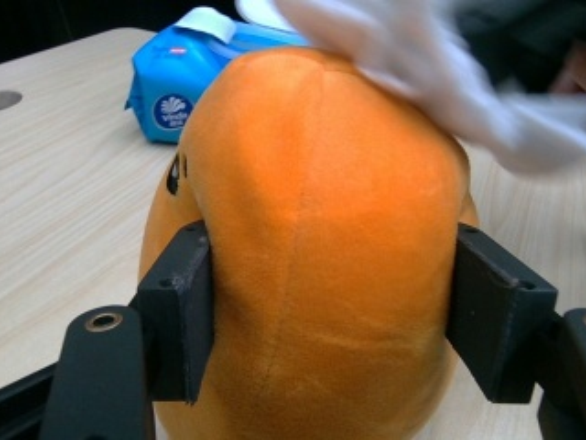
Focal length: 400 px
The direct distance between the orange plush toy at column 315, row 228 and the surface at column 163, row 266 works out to 0.03 m.
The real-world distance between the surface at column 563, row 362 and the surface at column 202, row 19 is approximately 0.33 m.
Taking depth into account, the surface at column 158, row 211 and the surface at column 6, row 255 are 0.18 m apart.
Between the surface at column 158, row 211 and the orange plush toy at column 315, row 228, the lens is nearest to the orange plush toy at column 315, row 228.
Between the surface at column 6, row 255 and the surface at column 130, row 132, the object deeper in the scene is the surface at column 130, row 132.
